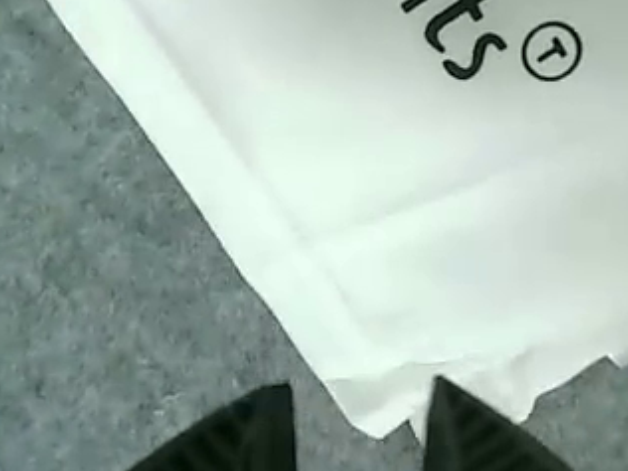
point x=464, y=126 camera distance: 20.0 cm
measured depth of point x=571, y=404: 20.6 cm
point x=597, y=64 depth from viewpoint: 19.2 cm
